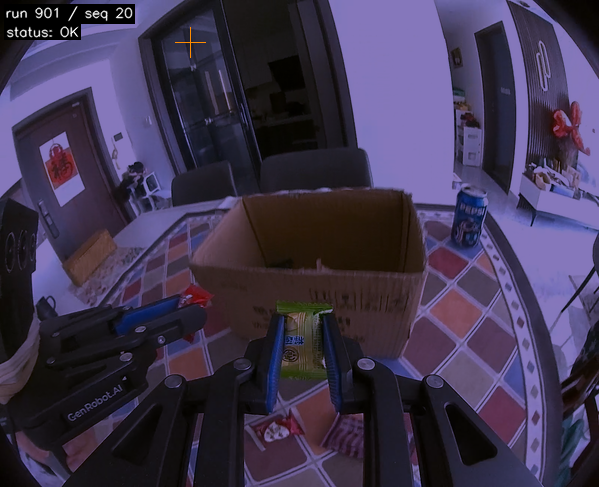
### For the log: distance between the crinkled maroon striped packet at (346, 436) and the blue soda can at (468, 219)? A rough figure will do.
0.38 m

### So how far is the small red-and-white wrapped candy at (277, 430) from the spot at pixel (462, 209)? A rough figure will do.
0.43 m

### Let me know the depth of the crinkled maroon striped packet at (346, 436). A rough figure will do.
0.18 m

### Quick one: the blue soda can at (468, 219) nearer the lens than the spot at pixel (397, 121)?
Yes

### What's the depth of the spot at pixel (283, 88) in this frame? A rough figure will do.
2.80 m

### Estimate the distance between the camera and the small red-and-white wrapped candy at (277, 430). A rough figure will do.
0.19 m

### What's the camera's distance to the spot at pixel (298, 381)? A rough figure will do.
0.25 m

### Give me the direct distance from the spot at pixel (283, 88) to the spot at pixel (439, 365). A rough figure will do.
3.75 m

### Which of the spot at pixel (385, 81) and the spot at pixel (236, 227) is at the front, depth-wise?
The spot at pixel (236, 227)

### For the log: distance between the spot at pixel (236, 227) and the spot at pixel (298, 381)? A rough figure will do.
0.22 m

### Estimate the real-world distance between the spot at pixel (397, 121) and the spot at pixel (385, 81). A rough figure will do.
0.25 m

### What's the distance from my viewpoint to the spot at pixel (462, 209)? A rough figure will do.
0.33 m

